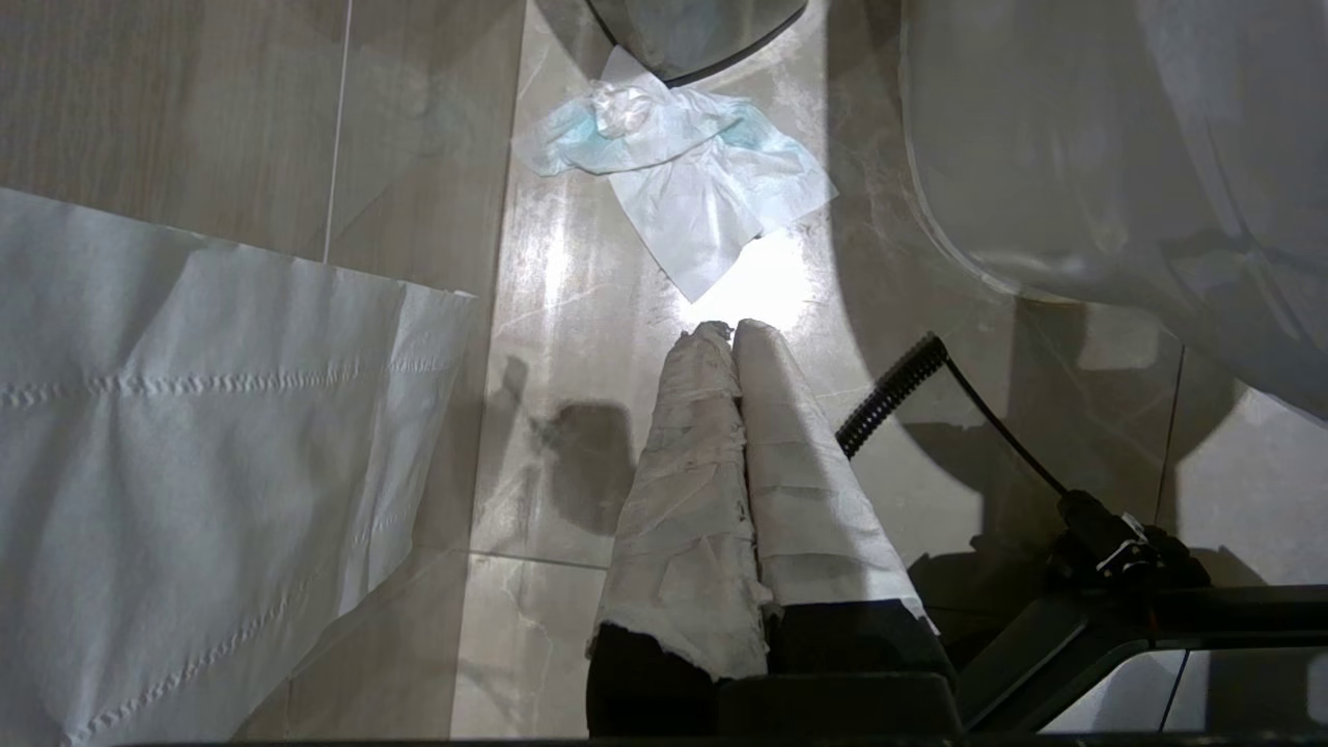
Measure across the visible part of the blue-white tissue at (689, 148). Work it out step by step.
Physical size ~ 13.8 cm
Edge pixels: (630, 220), (733, 97)
Size in the image = sqrt((733 - 630)**2 + (220 - 97)**2) = 160 px
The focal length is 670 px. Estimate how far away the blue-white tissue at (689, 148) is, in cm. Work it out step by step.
Depth = focal length * physical size / size in the image = 670 * 13.8 / 160 = 57.8 cm
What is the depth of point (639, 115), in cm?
56.9
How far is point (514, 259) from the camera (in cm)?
59.2
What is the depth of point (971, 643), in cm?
59.2
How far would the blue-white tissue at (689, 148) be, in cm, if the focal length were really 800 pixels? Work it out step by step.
Depth = focal length * physical size / size in the image = 800 * 13.8 / 160 = 69.0 cm
